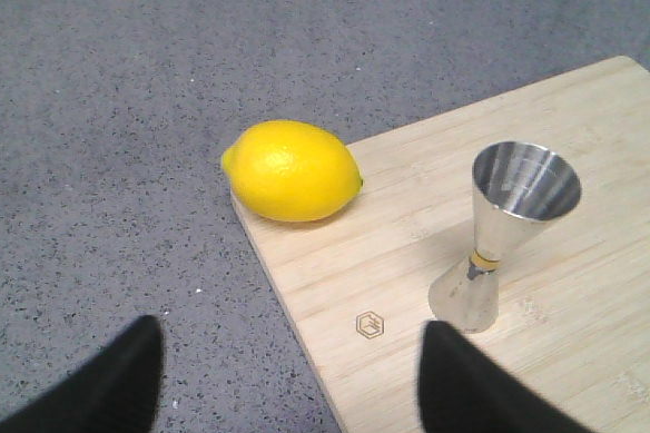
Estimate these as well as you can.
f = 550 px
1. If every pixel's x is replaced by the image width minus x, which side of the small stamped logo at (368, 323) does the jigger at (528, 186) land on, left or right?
left
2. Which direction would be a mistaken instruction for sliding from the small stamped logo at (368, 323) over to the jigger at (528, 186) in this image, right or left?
left
